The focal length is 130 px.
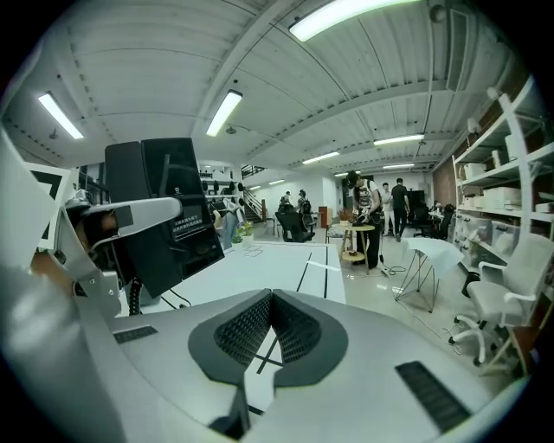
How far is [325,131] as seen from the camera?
272.4 cm

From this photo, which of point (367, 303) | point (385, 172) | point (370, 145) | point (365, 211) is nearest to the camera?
point (367, 303)

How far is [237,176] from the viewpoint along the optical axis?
3.98 metres

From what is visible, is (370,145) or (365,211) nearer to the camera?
(365,211)

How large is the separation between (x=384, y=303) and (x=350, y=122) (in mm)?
3442

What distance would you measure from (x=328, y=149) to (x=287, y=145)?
1415 millimetres

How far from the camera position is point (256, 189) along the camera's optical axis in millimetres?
5691

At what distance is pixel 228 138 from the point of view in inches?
114.31

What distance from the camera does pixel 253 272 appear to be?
1.488 ft

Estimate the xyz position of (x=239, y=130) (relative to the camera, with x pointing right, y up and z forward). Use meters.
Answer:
(-0.808, 2.199, 2.588)

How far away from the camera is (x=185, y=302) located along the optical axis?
0.28 metres

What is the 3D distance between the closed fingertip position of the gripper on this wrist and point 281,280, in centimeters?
31.3

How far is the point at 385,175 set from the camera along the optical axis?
4.54 m

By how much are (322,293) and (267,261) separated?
0.29m

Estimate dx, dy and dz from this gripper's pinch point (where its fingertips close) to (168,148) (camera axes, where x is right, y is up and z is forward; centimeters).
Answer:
(-14.5, 16.3, 3.5)

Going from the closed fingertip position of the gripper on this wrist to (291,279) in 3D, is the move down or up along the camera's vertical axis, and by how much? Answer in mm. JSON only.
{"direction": "down", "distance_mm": 122}

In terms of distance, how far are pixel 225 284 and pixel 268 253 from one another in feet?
0.96

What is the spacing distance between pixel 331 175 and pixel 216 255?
5871 mm

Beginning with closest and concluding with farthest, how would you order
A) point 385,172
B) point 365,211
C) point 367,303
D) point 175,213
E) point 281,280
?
point 175,213 < point 281,280 < point 367,303 < point 365,211 < point 385,172

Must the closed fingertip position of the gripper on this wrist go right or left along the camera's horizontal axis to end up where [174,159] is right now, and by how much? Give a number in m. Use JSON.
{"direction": "left", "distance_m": 0.137}

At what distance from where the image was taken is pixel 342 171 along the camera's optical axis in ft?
16.36

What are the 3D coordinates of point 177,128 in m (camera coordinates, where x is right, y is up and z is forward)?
(-2.048, 2.037, 1.998)

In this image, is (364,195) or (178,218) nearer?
(178,218)

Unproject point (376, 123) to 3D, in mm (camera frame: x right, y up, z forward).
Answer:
(2363, 2344, 2087)

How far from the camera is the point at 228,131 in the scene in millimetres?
2062

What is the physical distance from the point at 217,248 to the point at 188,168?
133 mm

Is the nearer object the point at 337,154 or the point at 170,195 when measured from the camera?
the point at 170,195
